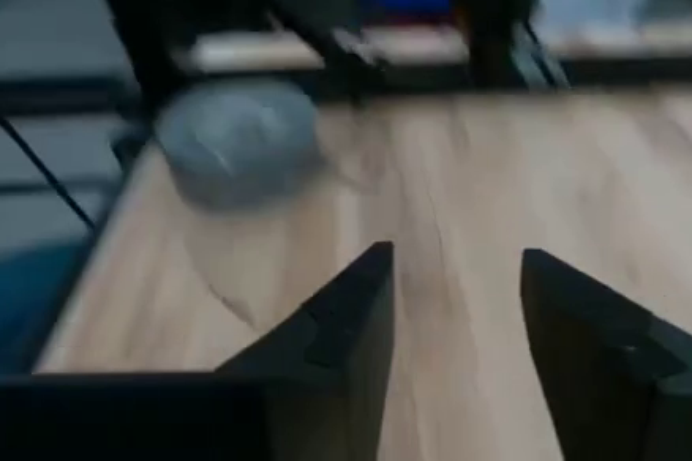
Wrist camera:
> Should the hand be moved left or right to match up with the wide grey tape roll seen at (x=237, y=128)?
left
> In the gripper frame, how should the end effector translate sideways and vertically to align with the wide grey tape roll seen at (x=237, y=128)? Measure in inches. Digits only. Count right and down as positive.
[-6.9, 2.6]
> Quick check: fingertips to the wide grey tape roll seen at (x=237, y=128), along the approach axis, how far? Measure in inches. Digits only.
14.4
